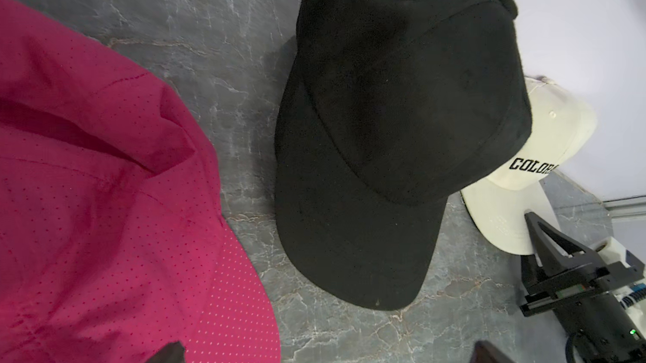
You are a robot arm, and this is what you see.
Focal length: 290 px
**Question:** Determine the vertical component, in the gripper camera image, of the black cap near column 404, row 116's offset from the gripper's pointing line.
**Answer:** 4.7 cm up.

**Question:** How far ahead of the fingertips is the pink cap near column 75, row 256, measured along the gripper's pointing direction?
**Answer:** 4.8 cm.

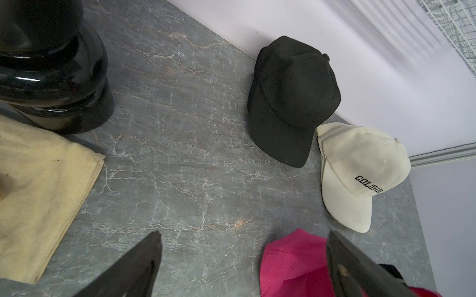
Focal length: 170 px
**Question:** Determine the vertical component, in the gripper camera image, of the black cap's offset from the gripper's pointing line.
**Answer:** 2.9 cm up.

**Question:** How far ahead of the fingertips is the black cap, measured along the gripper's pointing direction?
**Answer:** 25.0 cm.

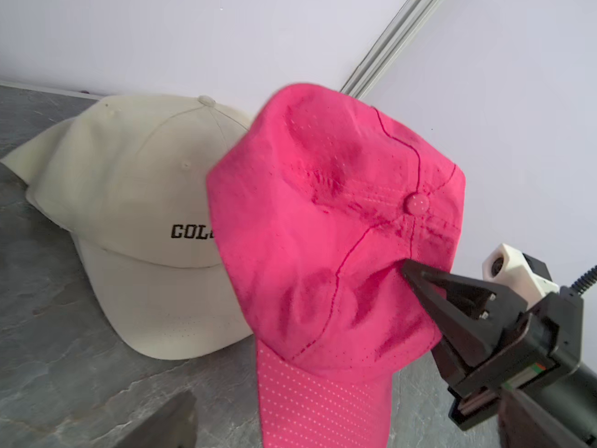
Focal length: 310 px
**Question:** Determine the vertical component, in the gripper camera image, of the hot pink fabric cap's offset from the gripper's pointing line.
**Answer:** 2.0 cm up.

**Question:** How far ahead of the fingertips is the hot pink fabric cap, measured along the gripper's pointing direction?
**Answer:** 12.4 cm.

